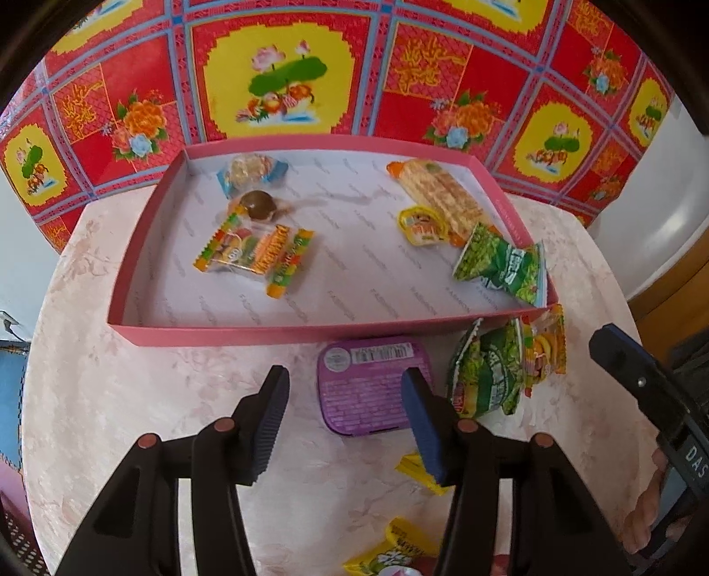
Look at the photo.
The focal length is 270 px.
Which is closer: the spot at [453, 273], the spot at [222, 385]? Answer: the spot at [222, 385]
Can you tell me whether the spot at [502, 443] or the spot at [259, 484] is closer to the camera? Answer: the spot at [502, 443]
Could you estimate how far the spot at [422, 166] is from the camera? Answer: about 20.8 cm
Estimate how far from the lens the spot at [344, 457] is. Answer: about 12.1 cm
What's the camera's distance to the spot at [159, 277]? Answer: about 15.4 cm
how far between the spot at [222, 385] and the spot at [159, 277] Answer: about 9.0 cm
